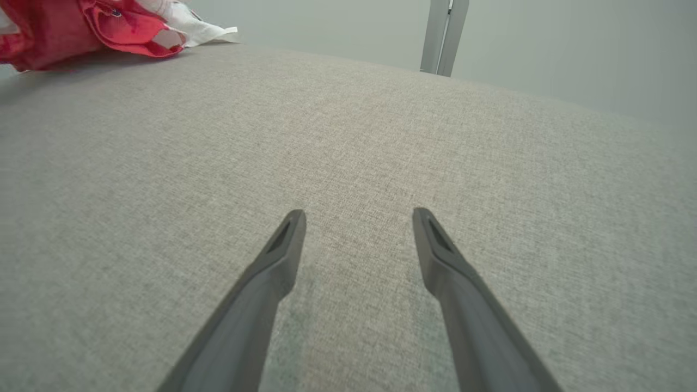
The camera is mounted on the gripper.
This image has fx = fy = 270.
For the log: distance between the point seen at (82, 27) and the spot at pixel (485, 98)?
0.435 metres.
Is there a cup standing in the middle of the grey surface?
No
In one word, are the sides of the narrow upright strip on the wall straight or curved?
Straight
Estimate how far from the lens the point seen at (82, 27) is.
0.280 metres.
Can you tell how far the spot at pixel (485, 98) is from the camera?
0.253 metres.
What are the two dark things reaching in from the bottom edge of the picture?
Gripper fingers
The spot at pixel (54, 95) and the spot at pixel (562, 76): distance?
0.781 metres.
